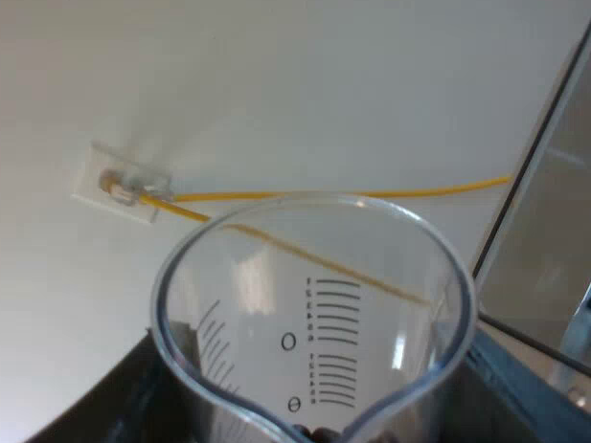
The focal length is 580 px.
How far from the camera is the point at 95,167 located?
845 mm

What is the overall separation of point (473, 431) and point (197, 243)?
5.8 centimetres

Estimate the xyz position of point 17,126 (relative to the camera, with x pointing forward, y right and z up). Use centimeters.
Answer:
(81.2, -38.2, 13.0)

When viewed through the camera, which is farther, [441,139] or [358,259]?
[441,139]

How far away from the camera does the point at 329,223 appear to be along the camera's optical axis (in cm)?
11.8

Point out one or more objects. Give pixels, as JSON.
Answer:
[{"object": "clear plastic measuring glass", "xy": [311, 319]}]

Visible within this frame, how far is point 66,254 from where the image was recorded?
85.6cm

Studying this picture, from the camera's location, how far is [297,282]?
0.409 ft

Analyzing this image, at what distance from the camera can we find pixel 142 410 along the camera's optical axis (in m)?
0.08

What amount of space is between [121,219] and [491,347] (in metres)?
0.82

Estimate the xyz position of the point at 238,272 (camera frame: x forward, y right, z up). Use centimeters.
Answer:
(11.9, -1.2, -1.0)

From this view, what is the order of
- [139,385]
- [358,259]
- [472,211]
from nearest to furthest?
[139,385] < [358,259] < [472,211]

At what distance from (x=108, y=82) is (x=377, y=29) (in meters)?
0.41

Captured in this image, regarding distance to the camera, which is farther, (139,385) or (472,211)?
(472,211)

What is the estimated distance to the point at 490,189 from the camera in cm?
99.3

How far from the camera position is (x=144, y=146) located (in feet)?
2.81

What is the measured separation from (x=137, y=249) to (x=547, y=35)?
74.0cm

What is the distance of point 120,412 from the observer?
0.08m
